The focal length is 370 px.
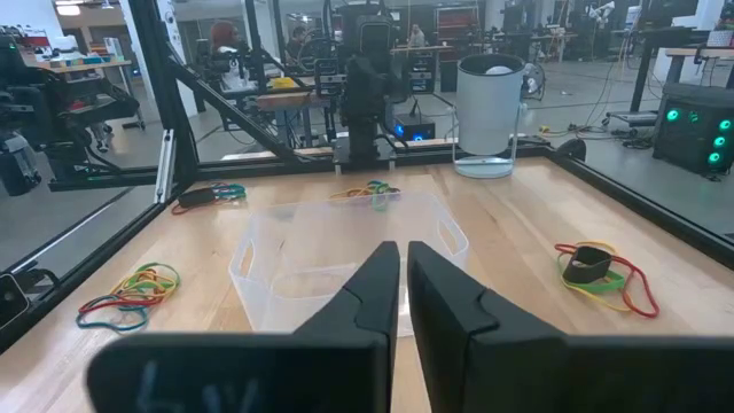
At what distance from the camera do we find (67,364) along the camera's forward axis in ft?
1.043

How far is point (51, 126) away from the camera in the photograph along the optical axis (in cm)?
67.0

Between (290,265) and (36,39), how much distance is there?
4.406 m

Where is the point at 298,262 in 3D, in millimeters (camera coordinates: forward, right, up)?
(435, -77, -66)

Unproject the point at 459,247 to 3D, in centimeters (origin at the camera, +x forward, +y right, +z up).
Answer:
(31.7, 8.0, -3.6)

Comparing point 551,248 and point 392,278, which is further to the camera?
point 551,248

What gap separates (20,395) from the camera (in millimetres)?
291

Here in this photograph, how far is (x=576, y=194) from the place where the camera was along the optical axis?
57.4 cm

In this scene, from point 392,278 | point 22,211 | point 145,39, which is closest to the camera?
point 392,278

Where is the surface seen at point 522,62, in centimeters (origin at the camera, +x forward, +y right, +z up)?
(61.2, 26.0, 23.6)

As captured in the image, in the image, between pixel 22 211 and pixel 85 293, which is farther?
pixel 22 211

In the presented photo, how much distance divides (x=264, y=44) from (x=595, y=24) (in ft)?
11.391

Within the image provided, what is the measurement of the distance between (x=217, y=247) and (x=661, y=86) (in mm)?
4675

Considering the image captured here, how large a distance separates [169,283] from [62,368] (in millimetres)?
120

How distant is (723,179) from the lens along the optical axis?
2855 millimetres

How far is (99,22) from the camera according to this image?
12.673 ft

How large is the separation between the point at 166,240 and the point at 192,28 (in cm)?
307.9

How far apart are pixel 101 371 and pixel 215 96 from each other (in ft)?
2.453

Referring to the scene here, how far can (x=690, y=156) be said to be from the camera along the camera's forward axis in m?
3.088

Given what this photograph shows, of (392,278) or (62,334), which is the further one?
(62,334)

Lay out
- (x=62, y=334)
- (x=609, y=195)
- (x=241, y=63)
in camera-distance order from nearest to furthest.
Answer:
(x=62, y=334), (x=609, y=195), (x=241, y=63)

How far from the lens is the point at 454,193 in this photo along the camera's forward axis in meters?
0.611

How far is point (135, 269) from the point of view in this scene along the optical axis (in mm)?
455
